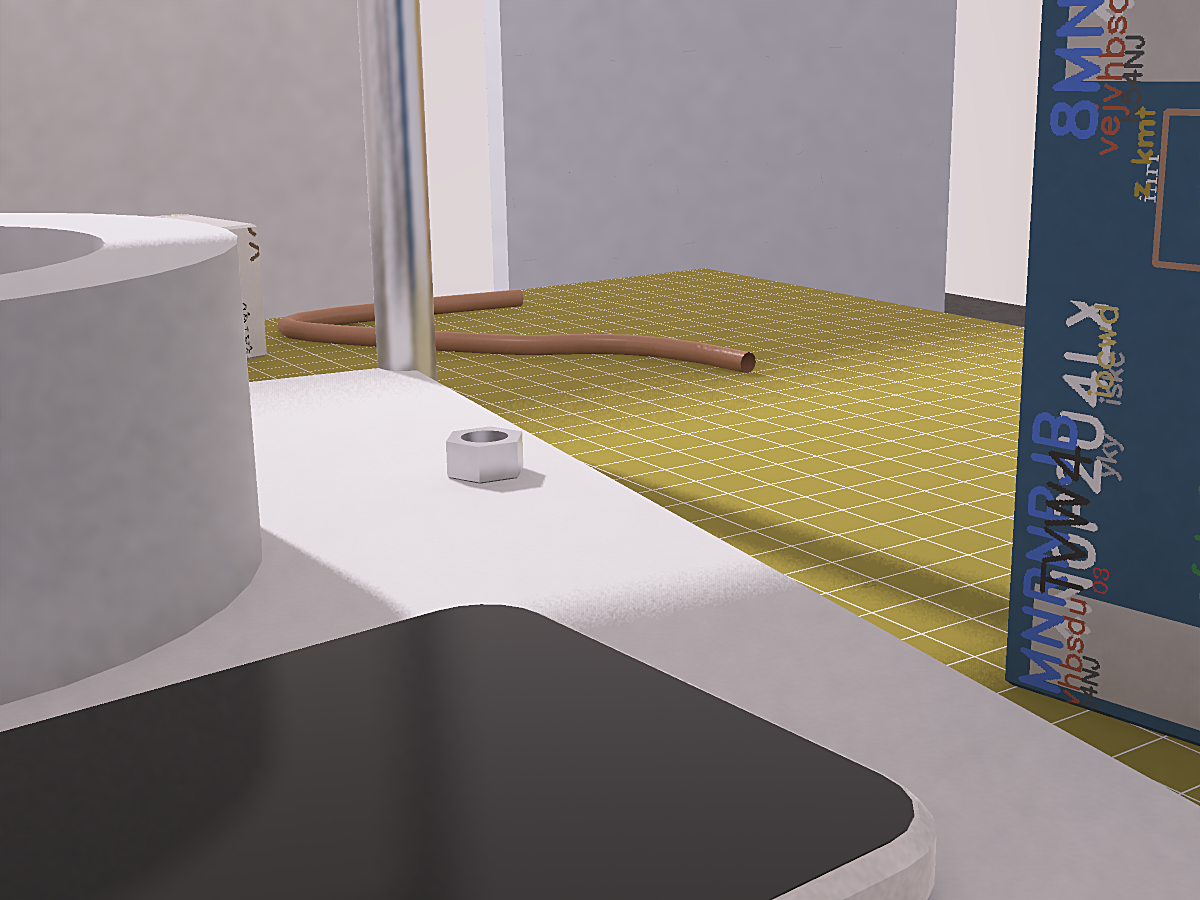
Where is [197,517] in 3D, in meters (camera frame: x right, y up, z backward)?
(-0.054, -0.009, -0.204)

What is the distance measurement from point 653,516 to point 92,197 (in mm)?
571

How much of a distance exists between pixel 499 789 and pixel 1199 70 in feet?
0.383

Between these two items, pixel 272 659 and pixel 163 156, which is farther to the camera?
pixel 163 156

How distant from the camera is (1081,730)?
7.96 inches

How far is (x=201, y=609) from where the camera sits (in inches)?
8.11

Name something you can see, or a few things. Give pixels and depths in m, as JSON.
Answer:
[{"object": "nut", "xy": [484, 454], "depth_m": 0.268}]

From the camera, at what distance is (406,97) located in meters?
0.348

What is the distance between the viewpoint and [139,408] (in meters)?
0.191

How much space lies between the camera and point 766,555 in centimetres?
27.3

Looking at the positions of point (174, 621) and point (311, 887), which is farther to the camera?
point (174, 621)

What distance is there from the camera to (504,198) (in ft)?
4.771

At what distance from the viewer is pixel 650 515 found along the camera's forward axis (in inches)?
9.83

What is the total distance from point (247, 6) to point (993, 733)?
2.237 ft

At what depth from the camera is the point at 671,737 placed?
0.152 metres

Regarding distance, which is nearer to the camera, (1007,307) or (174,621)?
(174,621)

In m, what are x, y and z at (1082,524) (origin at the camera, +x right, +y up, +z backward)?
(0.064, -0.010, -0.202)
